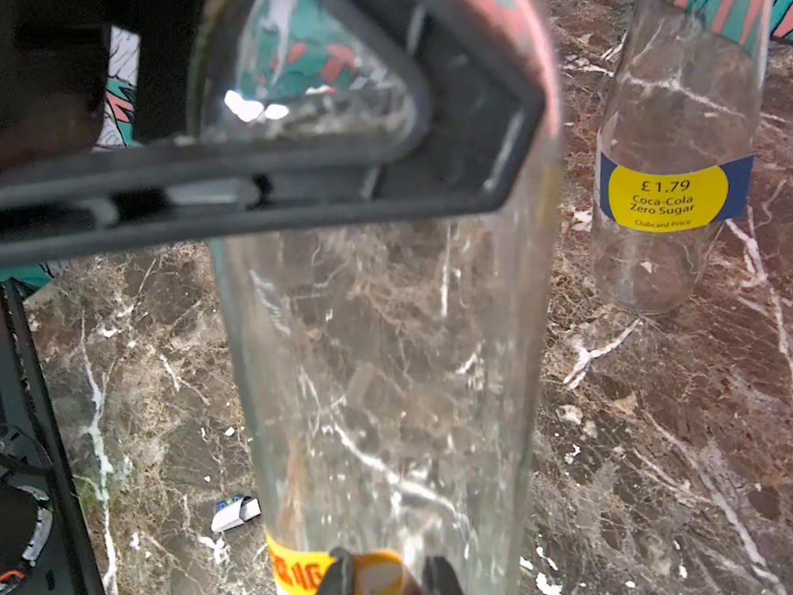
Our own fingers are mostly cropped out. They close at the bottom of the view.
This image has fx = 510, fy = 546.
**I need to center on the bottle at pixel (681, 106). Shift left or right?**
right

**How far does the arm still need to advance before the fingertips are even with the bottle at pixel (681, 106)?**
0.184m

